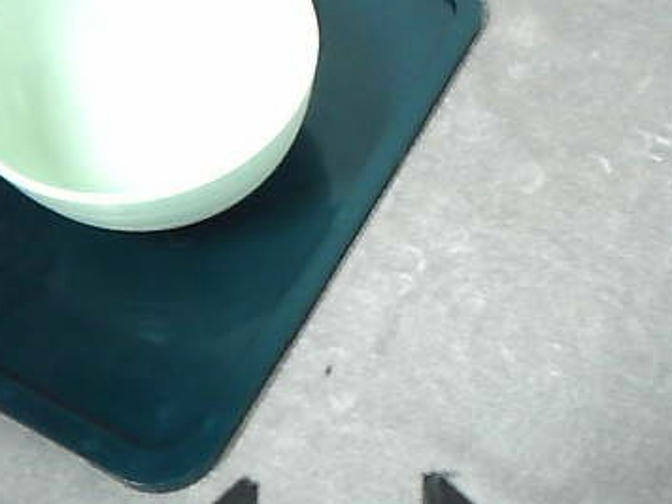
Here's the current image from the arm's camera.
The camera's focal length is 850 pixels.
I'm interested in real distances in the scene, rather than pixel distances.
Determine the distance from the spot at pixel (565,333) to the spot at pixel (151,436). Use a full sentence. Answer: The direct distance between the spot at pixel (565,333) and the spot at pixel (151,436) works out to 157 millimetres.
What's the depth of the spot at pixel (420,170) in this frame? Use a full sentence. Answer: From where the picture was taken, the spot at pixel (420,170) is about 358 millimetres away.
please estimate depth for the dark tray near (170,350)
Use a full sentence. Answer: The camera depth at the dark tray near (170,350) is 320 millimetres.
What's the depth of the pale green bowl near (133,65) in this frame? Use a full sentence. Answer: By my estimate, the pale green bowl near (133,65) is 362 millimetres from the camera.
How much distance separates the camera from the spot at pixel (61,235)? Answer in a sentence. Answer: The distance between the camera and the spot at pixel (61,235) comes out to 349 millimetres.
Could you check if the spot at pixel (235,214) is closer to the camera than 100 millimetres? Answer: no
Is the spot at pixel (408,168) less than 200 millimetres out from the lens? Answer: no
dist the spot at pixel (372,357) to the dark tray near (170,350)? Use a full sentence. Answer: The segment joining the spot at pixel (372,357) and the dark tray near (170,350) has a length of 76 millimetres.
